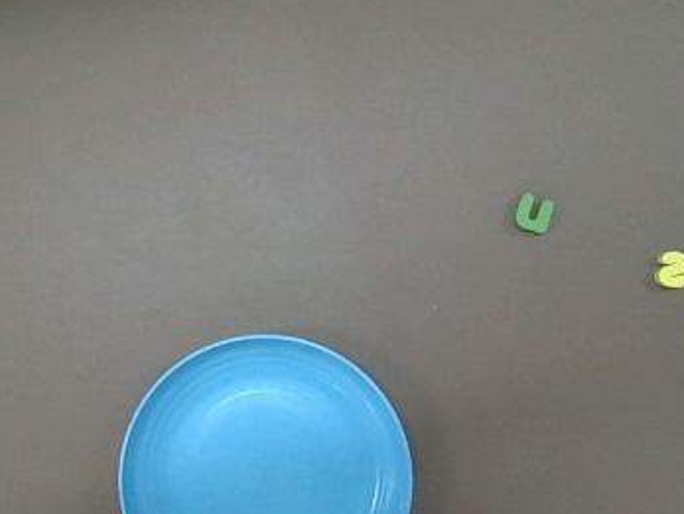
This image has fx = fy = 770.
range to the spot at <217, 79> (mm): 544
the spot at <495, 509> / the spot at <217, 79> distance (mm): 360
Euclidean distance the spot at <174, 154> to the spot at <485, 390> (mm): 275
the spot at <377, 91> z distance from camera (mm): 553
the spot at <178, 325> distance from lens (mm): 529
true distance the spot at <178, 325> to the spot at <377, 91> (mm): 217
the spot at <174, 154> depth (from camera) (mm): 537
